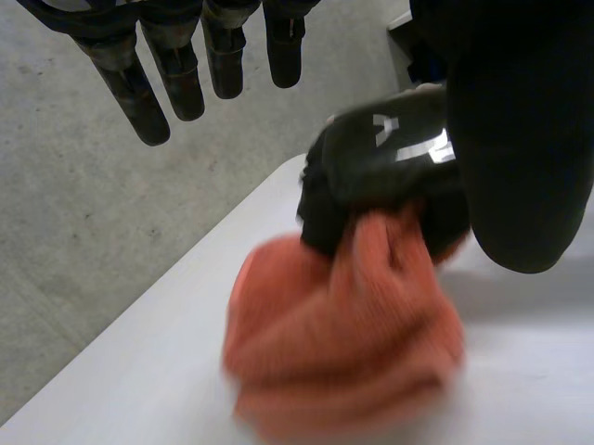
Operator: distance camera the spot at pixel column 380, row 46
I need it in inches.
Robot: ~60.5 inches
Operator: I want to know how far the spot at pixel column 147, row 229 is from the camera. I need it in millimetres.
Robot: ~689 millimetres
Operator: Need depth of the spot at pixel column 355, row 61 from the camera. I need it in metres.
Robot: ~1.363 metres
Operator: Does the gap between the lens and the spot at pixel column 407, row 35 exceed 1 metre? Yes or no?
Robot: yes
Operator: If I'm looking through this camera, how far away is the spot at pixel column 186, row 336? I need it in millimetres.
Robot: ~460 millimetres
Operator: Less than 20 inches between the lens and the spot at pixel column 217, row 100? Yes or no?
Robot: no
